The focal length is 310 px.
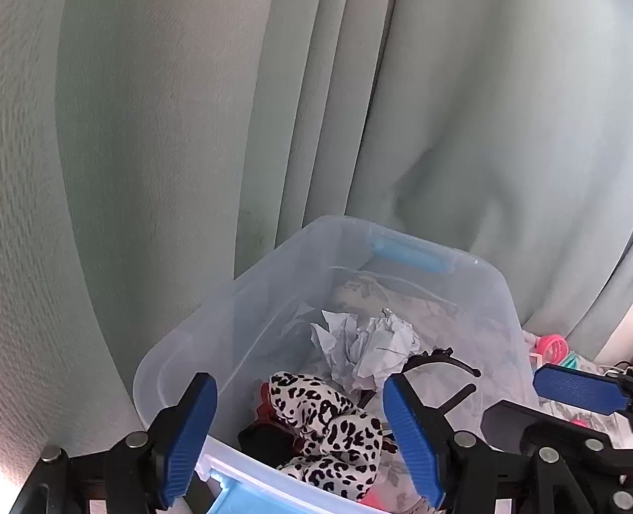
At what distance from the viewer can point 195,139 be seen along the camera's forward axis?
0.127 m

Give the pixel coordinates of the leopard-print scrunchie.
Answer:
[329, 430]

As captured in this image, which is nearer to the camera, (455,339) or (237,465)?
(237,465)

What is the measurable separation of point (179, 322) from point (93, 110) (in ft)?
0.397

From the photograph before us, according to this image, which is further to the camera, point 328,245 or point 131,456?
point 328,245

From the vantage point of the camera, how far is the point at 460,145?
392 millimetres

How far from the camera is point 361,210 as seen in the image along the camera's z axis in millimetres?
474

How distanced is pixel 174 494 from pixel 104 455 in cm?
2.5

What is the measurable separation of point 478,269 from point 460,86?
0.842 ft

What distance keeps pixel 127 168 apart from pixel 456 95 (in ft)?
1.359

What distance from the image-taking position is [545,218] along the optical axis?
1.246ft

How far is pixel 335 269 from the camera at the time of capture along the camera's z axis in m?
0.349

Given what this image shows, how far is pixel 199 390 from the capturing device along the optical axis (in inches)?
3.59

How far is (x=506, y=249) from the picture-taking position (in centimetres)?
42.9

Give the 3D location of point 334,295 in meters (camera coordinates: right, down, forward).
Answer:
(0.021, 0.044, 0.353)

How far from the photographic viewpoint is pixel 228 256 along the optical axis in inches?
7.24

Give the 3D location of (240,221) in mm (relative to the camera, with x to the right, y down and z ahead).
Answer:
(-66, -32, 266)

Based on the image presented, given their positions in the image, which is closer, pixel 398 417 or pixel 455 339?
pixel 398 417
